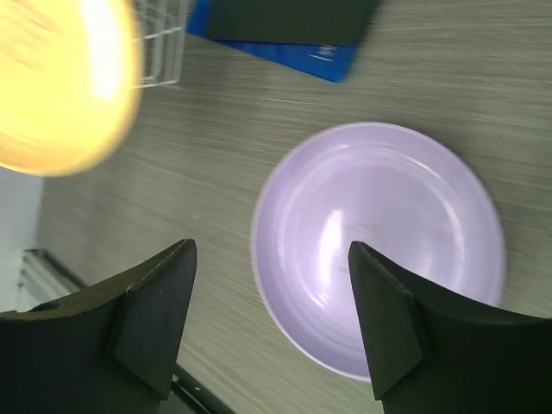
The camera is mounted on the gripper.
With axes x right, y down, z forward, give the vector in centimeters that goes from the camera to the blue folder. (4.3, -12.6, 29.4)
